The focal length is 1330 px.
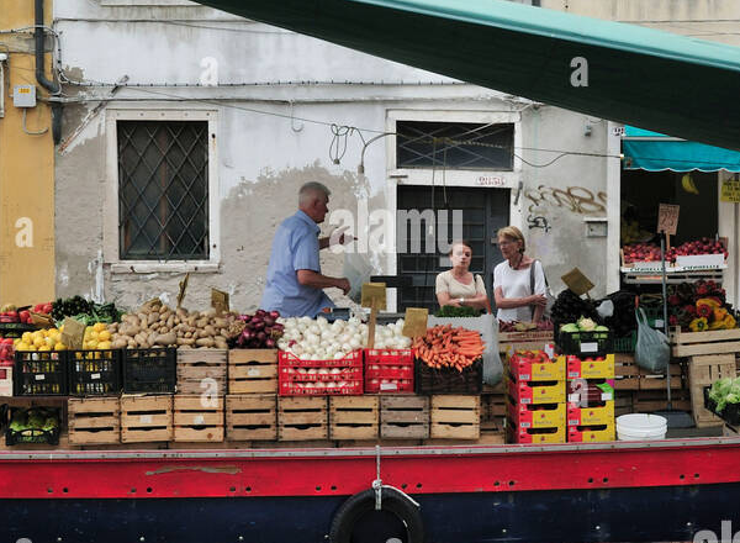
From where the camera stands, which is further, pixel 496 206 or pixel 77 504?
pixel 496 206

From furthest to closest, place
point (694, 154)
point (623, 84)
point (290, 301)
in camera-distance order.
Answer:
point (694, 154)
point (290, 301)
point (623, 84)

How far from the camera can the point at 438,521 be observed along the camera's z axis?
8.40m

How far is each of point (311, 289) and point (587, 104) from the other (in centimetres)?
283

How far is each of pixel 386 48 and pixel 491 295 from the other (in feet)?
17.9

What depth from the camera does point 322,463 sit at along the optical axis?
8350 mm

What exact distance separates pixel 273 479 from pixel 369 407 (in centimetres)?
76

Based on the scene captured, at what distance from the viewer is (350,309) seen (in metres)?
11.5

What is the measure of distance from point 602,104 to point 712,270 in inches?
245

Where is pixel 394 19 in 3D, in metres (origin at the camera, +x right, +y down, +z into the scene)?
(0.13, -1.40, 7.39)

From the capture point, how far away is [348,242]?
14263 millimetres

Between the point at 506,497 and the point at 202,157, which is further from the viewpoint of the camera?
the point at 202,157

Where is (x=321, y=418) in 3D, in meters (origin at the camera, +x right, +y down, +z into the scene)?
(-0.31, 0.94, 8.42)

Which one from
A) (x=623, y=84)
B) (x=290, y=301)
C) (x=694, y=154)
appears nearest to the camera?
(x=623, y=84)

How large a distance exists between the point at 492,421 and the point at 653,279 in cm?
604

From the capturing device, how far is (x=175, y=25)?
1429cm

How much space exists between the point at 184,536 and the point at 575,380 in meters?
2.69

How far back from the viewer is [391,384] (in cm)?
845

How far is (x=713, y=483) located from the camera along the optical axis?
27.7ft

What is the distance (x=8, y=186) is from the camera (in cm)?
1426

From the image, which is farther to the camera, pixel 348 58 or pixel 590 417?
pixel 348 58

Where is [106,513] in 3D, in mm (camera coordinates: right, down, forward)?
(-1669, 1538, 8419)

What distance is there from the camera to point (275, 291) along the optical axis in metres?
10.2
